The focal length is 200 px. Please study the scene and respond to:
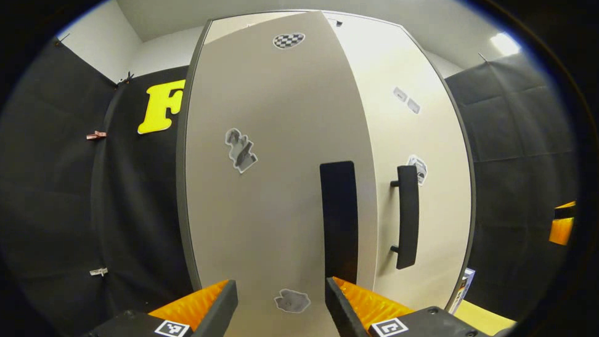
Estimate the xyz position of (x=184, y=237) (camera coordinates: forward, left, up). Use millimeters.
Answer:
(255, 181, -121)

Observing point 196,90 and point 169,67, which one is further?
point 169,67

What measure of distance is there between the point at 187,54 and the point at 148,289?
1475 millimetres

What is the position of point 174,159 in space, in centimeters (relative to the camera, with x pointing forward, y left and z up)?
(72.0, 52.8, 5.9)

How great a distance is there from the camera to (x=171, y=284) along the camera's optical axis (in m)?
0.576

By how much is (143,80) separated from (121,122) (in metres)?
0.324

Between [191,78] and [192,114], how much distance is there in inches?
4.16

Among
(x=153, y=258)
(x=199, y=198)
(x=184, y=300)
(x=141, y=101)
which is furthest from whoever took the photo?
(x=141, y=101)

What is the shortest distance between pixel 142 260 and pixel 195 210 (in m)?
0.706

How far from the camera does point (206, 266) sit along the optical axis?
24.0cm

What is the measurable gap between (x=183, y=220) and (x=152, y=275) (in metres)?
0.692

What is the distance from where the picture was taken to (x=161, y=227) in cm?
63.7

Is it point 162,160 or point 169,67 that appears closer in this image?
point 162,160

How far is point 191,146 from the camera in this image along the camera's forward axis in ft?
0.897

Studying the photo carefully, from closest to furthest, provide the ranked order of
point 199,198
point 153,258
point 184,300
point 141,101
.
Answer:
point 184,300 → point 199,198 → point 153,258 → point 141,101

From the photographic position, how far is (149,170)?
67.5cm

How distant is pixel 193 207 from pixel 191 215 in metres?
0.016

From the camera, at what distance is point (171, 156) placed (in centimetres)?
71.9

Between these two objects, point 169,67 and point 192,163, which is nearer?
point 192,163

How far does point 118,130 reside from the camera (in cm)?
65.0

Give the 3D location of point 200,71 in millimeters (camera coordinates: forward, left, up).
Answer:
(300, 179, 219)

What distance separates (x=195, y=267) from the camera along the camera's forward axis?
244 mm

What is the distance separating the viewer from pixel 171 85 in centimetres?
79.1
